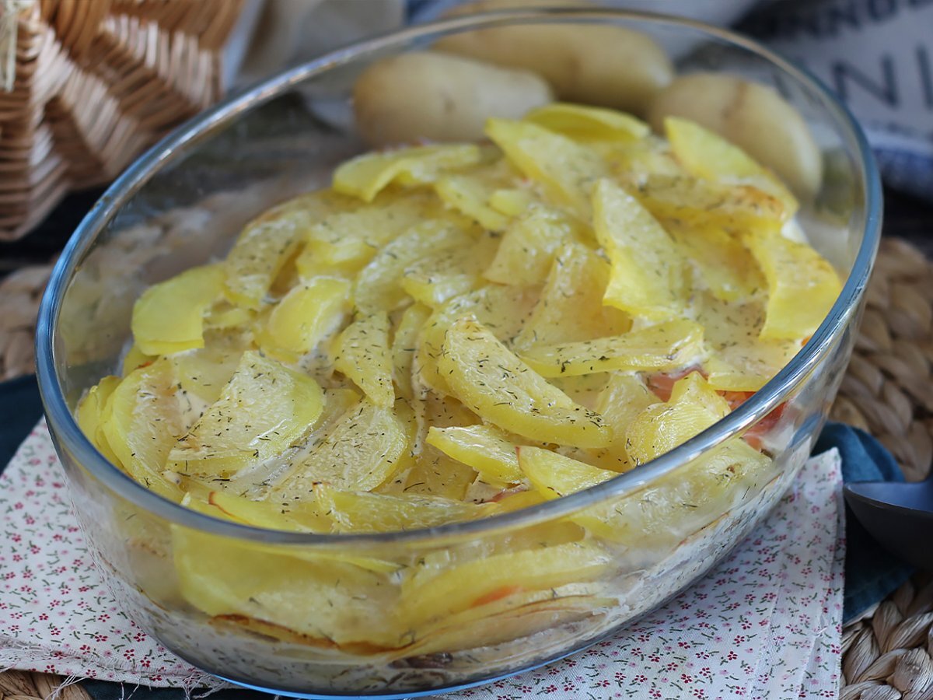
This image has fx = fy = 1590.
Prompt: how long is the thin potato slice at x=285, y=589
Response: It comes to about 2.4 inches.

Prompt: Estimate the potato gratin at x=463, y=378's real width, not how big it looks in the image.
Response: Approximately 6.1 inches.

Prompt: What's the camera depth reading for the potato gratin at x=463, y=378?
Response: 18.5 inches from the camera.

